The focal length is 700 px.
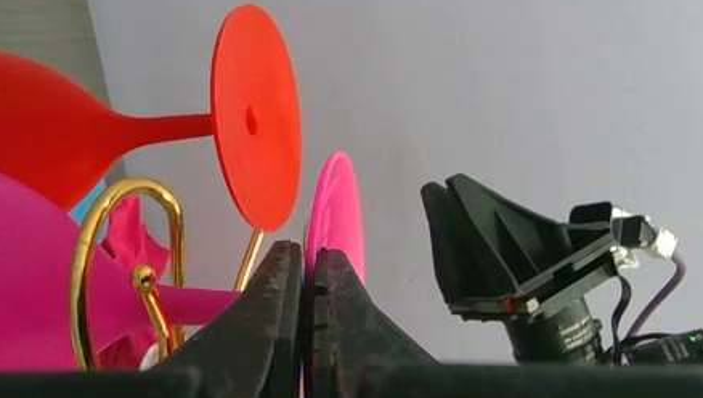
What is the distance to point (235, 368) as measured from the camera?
79 mm

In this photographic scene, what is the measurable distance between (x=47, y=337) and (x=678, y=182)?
743 mm

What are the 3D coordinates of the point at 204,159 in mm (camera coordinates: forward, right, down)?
(835, -180, -48)

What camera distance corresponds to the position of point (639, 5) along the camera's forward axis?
72.7 cm

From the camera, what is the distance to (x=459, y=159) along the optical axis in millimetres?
790

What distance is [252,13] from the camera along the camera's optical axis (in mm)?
221

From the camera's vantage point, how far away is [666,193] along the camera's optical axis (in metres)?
0.767

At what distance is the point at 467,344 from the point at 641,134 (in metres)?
0.310

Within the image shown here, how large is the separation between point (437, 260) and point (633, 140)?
388 mm

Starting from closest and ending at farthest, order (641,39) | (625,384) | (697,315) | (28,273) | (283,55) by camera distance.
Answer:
1. (625,384)
2. (28,273)
3. (283,55)
4. (641,39)
5. (697,315)

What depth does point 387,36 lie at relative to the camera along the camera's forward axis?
77.1cm

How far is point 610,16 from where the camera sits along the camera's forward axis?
0.733 meters

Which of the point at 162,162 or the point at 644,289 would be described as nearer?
the point at 644,289

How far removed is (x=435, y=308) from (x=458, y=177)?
0.418 metres

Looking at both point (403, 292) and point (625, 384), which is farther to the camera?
point (403, 292)

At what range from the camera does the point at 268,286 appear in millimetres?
110

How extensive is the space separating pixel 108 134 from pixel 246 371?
0.205 meters

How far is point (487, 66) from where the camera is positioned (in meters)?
0.763

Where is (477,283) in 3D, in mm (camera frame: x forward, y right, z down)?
(467, 82, 55)

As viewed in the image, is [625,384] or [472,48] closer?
[625,384]

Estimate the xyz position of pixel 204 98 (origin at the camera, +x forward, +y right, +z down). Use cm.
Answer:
(81.7, -17.6, -12.0)

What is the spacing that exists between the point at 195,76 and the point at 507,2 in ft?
1.201

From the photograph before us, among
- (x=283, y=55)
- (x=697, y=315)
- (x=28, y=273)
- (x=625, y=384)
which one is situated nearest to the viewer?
(x=625, y=384)
